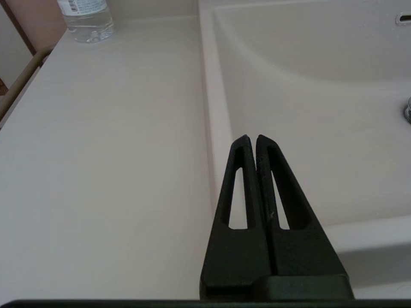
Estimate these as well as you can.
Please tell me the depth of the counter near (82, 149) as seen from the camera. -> Roughly 29.9 centimetres from the viewpoint.
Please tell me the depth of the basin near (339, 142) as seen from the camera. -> Roughly 33.8 centimetres from the viewpoint.
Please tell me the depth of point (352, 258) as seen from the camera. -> Roughly 13.2 centimetres from the viewpoint.
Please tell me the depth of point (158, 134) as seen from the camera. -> Roughly 30.4 centimetres from the viewpoint.
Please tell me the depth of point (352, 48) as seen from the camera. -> Roughly 38.6 centimetres from the viewpoint.
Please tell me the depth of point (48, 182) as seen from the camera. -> Roughly 27.5 centimetres from the viewpoint.
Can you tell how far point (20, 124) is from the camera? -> I'd say 33.8 centimetres.
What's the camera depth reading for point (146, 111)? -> It's 33.0 centimetres away.
